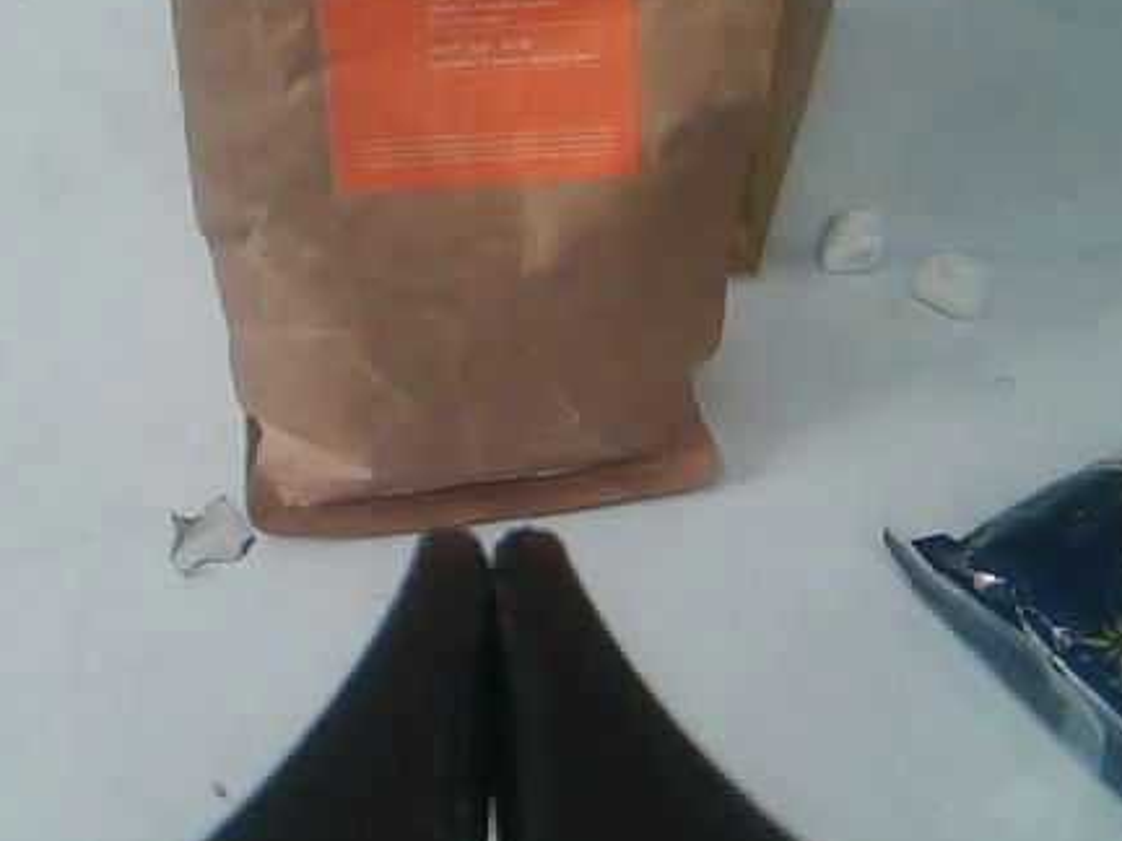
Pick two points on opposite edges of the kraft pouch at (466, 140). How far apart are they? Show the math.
Physical size ≈ 11.7 cm
Edge pixels: (194, 173), (759, 105)
Size in pixels = sqrt((759 - 194)^2 + (173 - 105)^2) = 569 px
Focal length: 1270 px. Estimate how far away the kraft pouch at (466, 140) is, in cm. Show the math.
Depth = focal length * physical size / size in pixels = 1270 * 11.7 / 569 = 26.1 cm
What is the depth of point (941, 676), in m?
0.286
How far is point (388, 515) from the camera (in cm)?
31.8
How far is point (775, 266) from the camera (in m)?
0.396
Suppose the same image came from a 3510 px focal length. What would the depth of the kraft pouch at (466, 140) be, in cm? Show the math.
Depth = focal length * physical size / size in pixels = 3510 * 11.7 / 569 = 72.2 cm
